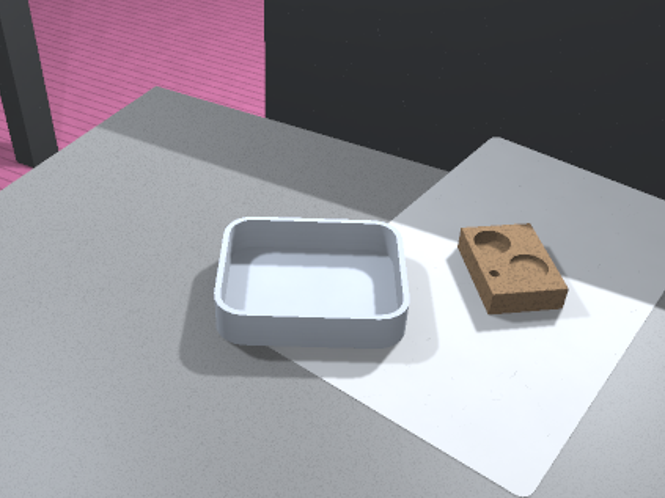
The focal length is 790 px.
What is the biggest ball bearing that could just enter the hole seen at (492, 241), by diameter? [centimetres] 4.1
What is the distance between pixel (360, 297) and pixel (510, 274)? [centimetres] 15.8
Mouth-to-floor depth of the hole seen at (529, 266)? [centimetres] 0.6
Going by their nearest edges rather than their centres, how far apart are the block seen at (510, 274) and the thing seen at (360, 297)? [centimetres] 7.5
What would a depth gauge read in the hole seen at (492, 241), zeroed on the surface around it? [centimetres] 1.2
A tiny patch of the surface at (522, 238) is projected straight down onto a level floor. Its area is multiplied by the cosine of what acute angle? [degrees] 0
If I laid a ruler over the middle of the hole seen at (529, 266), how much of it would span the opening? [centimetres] 4.1
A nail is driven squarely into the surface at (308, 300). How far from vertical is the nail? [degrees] 0
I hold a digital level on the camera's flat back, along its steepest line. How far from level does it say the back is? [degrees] 51
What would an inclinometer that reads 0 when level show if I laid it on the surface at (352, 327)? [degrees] 89
